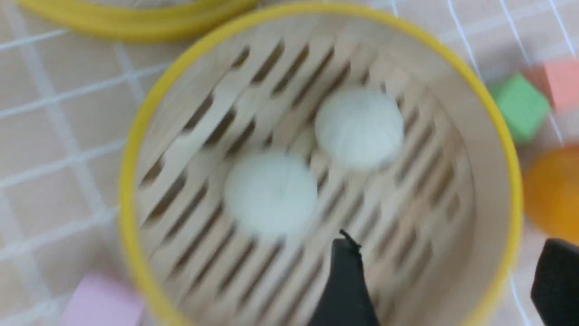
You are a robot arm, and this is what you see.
The spot at (186, 191) appears at a camera distance of 231 mm.
The camera is separated from the spot at (421, 91) by 257 mm.
The estimated depth of the spot at (68, 245) from the camera is 243 mm.
Going straight from the spot at (198, 116) to the spot at (354, 170) covers 98 mm.
The camera is separated from the spot at (354, 170) by 244 mm.
The spot at (198, 116) sits 241 mm from the camera.
From the viewpoint of this photo, the spot at (287, 272) is 243 mm away.
Relative to the camera, the spot at (407, 281) sits at a depth of 257 mm.
